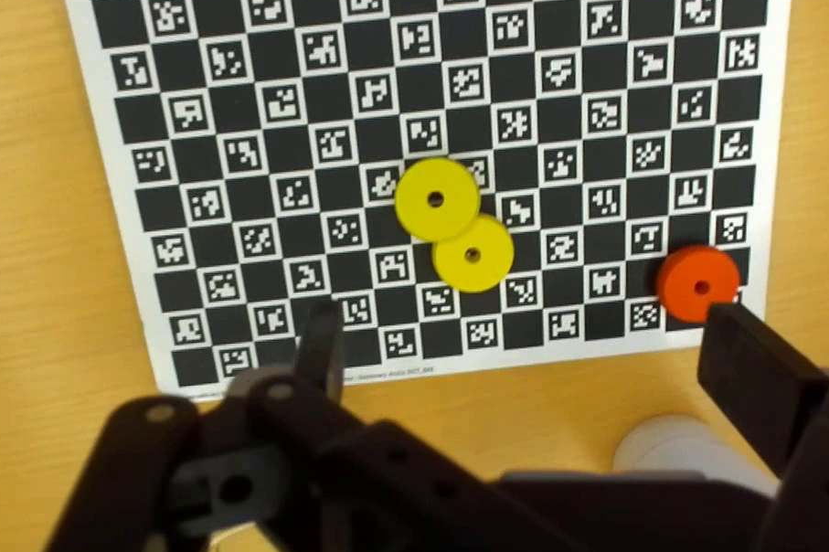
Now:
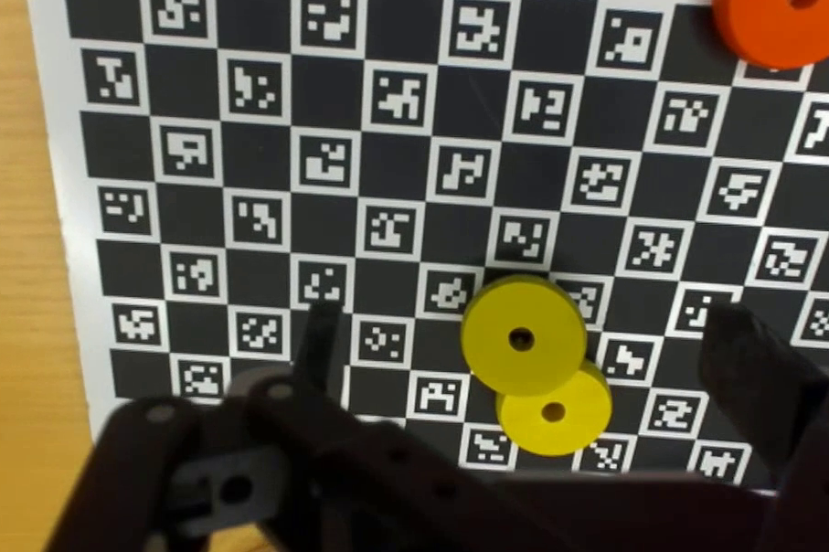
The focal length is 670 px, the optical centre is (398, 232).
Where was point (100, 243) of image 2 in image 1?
[137, 192]
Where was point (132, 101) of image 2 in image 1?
[147, 85]
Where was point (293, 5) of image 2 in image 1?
[243, 1]
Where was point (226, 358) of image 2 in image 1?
[237, 265]
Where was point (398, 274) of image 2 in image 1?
[346, 176]
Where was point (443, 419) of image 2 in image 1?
[400, 284]
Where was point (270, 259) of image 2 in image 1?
[255, 181]
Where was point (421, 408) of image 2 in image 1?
[383, 278]
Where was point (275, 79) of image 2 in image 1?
[239, 52]
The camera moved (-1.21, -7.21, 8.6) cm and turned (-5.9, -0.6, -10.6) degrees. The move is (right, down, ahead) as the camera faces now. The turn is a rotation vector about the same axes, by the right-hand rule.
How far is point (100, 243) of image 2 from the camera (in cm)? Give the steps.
Match in image 1: (137, 192)
Lens distortion: small
Without the rotation = (137, 192) rotated by (5.9, 0.6, 10.6) degrees = (159, 75)
Shift in y = 75 − 243 = -168 px
Pixels from centre = 75 − 232 = -157 px
Depth = (focal length × move down − pixels from centre × move ahead) ÷ shift = (670 × (-7.21) − (-157) × 8.6) ÷ (-168) = (-4830.7 − (-1350.2)) ÷ (-168) = -3480.5 ÷ (-168) = 20.7 cm
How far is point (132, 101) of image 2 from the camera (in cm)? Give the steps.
Match in image 1: (147, 85)
Lens distortion: small
Without the rotation = (147, 85) rotated by (5.9, 0.6, 10.6) degrees = (186, -33)
Shift in y = -33 − 101 = -134 px
Pixels from centre = -33 − 232 = -265 px
Depth = (focal length × move down − pixels from centre × move ahead) ÷ shift = (670 × (-7.21) − (-265) × 8.6) ÷ (-134) = (-4830.7 − (-2279)) ÷ (-134) = -2551.7 ÷ (-134) = 19.0 cm
